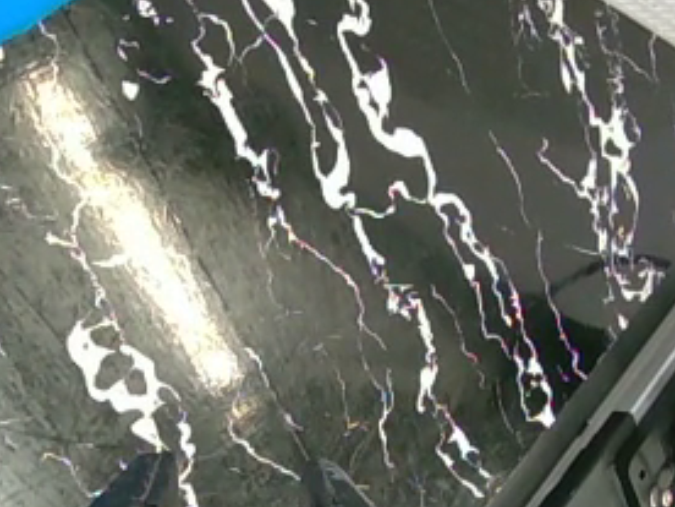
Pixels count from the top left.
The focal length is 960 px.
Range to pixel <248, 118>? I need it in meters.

0.370m

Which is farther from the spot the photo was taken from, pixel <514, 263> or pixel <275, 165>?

pixel <514, 263>

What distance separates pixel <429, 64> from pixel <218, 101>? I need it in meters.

0.121m

